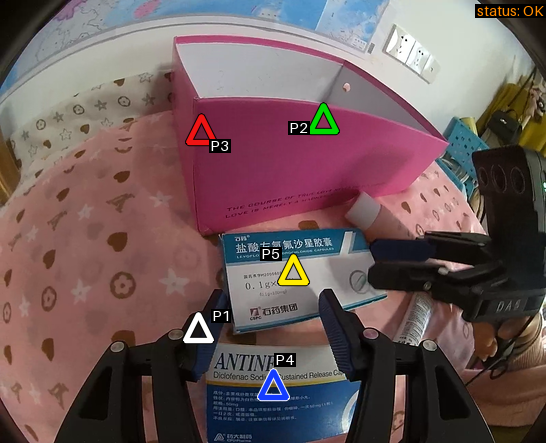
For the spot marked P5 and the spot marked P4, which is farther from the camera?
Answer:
spot marked P5
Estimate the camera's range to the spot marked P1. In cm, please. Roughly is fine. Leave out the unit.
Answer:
8
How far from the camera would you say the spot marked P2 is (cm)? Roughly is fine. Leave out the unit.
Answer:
9
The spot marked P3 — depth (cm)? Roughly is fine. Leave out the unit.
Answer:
7
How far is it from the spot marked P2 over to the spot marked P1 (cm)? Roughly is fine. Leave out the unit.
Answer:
11
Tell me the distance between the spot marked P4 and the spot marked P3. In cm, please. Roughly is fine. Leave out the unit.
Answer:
12
